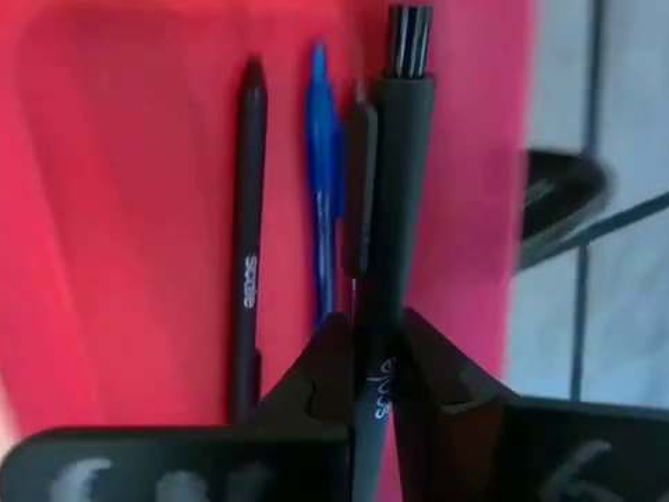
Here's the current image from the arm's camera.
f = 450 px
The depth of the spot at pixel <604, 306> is 1.86 m.
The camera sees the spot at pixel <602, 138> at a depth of 1.55 m.
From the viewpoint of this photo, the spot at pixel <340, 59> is 0.16 m away.
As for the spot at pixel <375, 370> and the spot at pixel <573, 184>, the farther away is the spot at pixel <573, 184>.
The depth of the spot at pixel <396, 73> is 0.07 m.
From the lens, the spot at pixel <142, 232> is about 0.14 m away.
